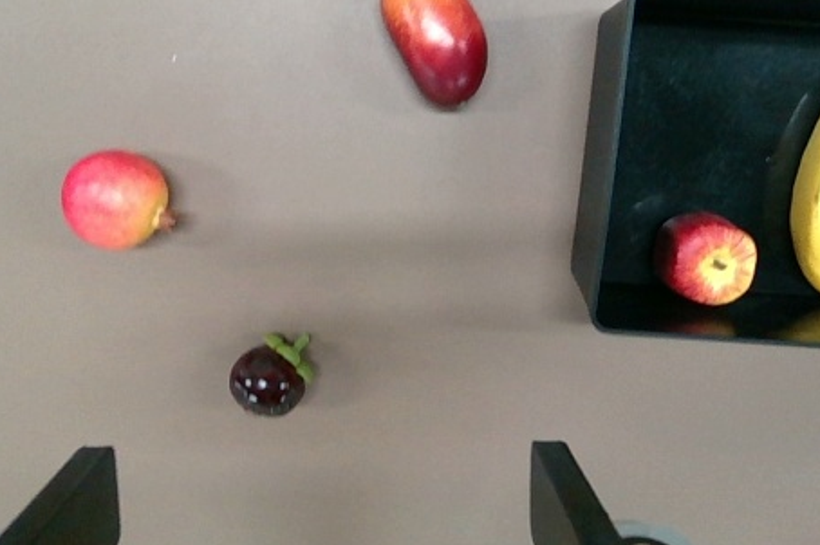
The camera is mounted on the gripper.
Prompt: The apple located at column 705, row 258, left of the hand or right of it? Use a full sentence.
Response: For alignment with the apple located at column 705, row 258, the direction of travel is right.

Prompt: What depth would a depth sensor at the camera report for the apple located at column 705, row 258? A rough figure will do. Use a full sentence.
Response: In camera coordinates, the apple located at column 705, row 258 has a depth of 51 cm.

